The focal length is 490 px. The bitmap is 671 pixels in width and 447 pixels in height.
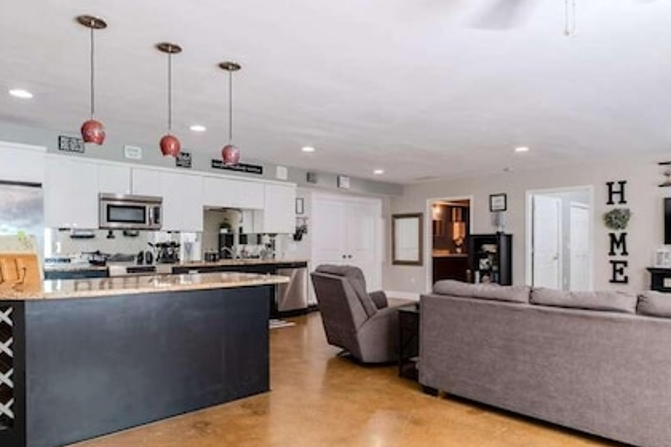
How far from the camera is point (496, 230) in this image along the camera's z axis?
836 cm

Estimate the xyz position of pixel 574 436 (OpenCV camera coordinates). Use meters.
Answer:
(1.46, 1.31, 2.93)

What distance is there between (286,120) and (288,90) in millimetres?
926

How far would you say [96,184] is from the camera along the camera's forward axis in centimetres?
558

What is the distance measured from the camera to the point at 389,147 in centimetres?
612

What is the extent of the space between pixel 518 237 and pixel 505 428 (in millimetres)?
5482

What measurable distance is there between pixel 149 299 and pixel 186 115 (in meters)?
2.21

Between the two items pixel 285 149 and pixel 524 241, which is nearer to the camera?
pixel 285 149

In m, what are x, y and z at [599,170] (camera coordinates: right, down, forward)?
(3.83, -0.76, 7.20)

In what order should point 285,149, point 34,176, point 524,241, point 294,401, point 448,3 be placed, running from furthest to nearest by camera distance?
point 524,241 > point 285,149 > point 34,176 > point 294,401 > point 448,3

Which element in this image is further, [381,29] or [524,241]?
[524,241]

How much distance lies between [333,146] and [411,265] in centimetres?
420

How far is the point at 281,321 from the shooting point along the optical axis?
6.95 m

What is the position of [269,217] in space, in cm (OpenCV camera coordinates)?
(-100, -7, 726)

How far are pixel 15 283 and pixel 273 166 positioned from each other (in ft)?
15.9

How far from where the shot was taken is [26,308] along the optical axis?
2615 mm

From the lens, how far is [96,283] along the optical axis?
3082 millimetres

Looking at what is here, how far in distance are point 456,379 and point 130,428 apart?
87.6 inches

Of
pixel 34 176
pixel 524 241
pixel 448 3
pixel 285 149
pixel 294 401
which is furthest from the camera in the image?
pixel 524 241

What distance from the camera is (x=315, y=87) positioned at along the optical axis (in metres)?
3.84

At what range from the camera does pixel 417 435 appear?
2914 millimetres

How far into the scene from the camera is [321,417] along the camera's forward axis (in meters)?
3.20

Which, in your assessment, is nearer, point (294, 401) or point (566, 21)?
point (566, 21)
